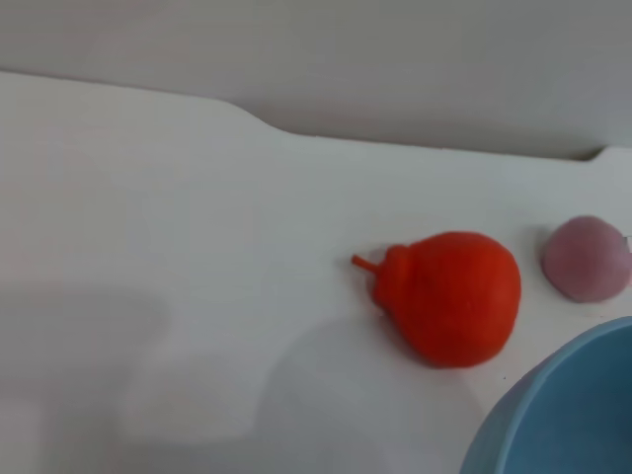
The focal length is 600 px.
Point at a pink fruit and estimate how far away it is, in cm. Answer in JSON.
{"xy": [587, 259], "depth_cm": 42.7}
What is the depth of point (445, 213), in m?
0.45
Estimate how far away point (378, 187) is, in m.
0.43
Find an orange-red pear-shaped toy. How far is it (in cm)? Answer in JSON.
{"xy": [448, 286], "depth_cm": 34.5}
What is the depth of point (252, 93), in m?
0.41
